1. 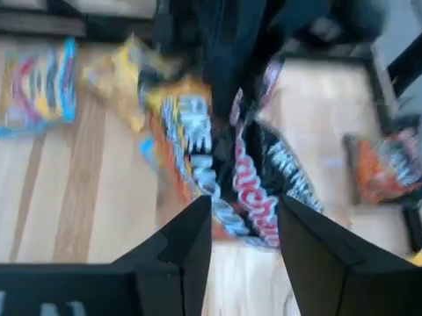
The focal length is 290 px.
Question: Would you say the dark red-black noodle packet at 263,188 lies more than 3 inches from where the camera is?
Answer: Yep.

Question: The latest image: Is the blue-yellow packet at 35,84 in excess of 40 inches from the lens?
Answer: Nope.

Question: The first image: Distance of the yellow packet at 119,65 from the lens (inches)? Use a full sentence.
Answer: The estimated depth of the yellow packet at 119,65 from the camera is 18.5 inches.

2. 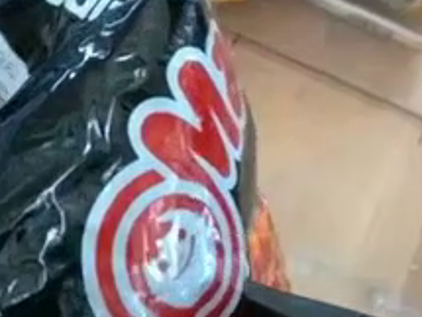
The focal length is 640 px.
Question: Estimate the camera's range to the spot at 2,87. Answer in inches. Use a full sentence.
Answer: The z-distance from the camera to the spot at 2,87 is 4.2 inches.

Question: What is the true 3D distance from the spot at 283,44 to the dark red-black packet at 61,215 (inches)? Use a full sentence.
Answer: The dark red-black packet at 61,215 lies at a distance from the spot at 283,44 of about 8.4 inches.

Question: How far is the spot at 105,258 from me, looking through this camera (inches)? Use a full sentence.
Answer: In camera coordinates, the spot at 105,258 has a depth of 2.8 inches.

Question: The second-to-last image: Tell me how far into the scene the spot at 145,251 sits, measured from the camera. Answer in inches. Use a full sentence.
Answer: Judging by eye, the spot at 145,251 is 2.5 inches from the camera.

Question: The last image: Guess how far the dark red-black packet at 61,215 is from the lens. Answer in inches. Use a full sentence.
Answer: The estimated depth of the dark red-black packet at 61,215 from the camera is 2.9 inches.

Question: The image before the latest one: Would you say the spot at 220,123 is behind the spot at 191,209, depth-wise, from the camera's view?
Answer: Yep.

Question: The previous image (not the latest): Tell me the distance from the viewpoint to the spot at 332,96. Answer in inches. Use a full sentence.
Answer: The spot at 332,96 appears at a camera distance of 21.6 inches.

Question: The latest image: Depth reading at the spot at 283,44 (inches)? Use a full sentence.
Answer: In camera coordinates, the spot at 283,44 has a depth of 10.8 inches.

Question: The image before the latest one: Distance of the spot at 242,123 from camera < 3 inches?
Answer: Nope.

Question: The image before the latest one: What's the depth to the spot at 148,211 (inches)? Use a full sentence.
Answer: Measured from the camera, the spot at 148,211 is 16.5 inches away.

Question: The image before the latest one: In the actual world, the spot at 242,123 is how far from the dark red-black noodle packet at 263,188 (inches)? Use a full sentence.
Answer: distance from the spot at 242,123 to the dark red-black noodle packet at 263,188 is roughly 1.6 inches

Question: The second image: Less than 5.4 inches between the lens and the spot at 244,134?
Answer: Yep.

